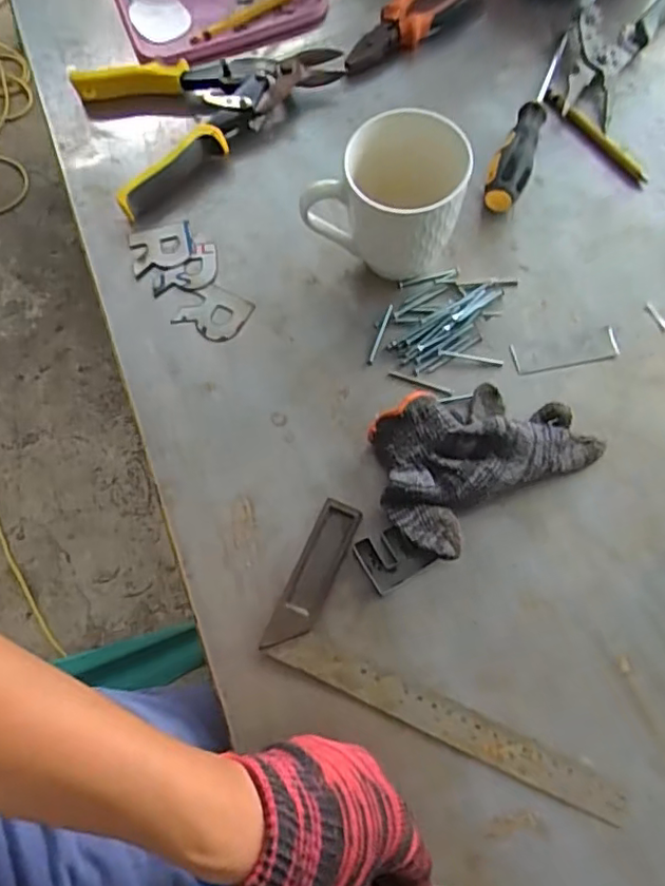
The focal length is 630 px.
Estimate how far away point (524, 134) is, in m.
0.518
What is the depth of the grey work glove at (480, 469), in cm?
44.2
